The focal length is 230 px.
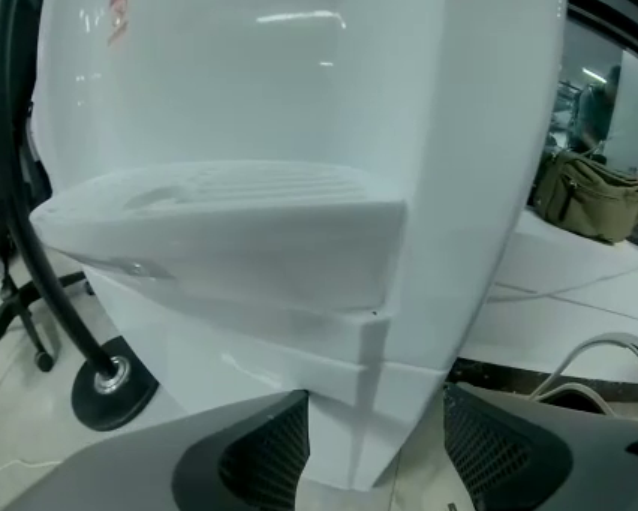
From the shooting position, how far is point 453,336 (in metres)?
0.058

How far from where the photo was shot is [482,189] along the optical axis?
38 millimetres

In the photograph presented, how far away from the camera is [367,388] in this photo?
7.6cm

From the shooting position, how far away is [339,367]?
0.241 ft

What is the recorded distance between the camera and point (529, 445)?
26mm

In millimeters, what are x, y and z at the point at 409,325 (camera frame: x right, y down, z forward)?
(30, 24, 69)

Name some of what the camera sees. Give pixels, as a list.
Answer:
- drip tray ledge [229,215]

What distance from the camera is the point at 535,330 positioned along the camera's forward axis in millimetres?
283

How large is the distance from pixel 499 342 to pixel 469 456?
0.418 m

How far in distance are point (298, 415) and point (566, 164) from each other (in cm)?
54.9

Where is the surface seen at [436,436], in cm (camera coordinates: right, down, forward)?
(21.1, 35.4, 31.6)

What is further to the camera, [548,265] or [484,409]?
[548,265]

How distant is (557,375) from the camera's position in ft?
0.446

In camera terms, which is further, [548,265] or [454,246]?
[548,265]

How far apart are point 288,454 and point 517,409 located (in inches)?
3.12

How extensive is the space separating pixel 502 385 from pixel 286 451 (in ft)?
1.813

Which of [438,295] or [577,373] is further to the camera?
[577,373]

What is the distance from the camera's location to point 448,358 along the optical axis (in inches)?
2.89
